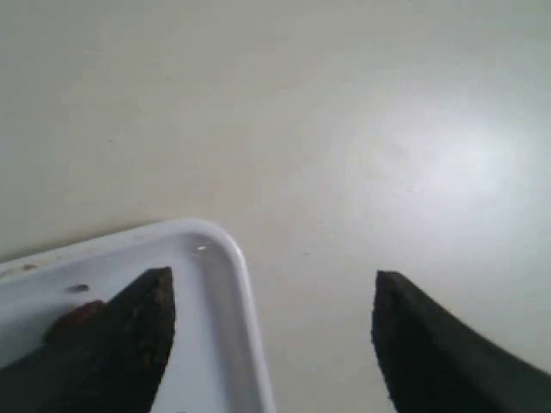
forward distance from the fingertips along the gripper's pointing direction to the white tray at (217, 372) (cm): 5.8
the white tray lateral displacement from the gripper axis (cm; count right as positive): -2.8
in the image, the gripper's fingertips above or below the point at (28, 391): above
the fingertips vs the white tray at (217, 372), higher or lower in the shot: higher
